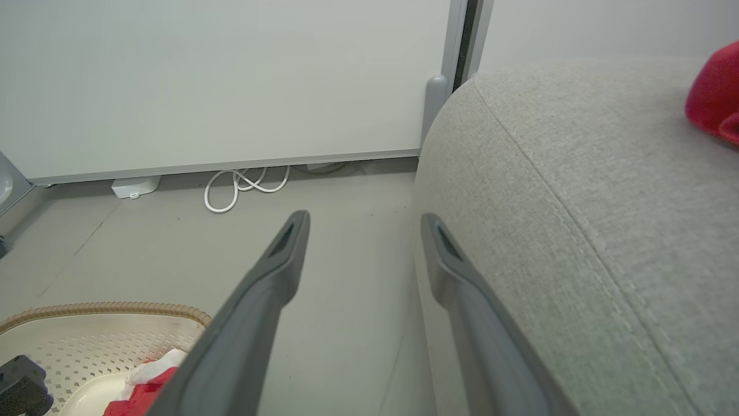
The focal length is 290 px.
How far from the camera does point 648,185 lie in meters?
0.125

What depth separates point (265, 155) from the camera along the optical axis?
62.6cm

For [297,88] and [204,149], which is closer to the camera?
[297,88]

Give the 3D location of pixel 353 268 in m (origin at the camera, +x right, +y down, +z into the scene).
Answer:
(-0.026, 0.115, 0.515)

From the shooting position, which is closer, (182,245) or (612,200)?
(612,200)

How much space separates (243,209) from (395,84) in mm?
422

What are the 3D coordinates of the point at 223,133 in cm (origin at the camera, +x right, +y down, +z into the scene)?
(-29.8, -15.1, 58.3)

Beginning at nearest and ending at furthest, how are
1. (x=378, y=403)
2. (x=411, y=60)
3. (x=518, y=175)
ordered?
(x=518, y=175) → (x=378, y=403) → (x=411, y=60)

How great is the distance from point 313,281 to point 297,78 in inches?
14.66

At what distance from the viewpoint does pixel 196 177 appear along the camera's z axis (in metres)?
0.727

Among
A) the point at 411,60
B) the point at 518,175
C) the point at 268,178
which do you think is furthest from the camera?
the point at 268,178

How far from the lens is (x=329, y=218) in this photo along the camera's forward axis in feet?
1.997

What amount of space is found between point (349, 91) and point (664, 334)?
54.5cm

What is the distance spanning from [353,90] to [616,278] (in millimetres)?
520

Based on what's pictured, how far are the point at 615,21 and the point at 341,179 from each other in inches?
24.41

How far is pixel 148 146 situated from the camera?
0.587 meters

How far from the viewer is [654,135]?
0.145m

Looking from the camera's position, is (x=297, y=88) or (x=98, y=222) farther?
(x=98, y=222)

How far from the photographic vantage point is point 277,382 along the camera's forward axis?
0.382 metres

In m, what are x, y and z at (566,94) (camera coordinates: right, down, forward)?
(0.143, -0.080, 0.198)

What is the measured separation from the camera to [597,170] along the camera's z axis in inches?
5.56

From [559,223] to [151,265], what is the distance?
2.131ft

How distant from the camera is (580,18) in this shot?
480 millimetres
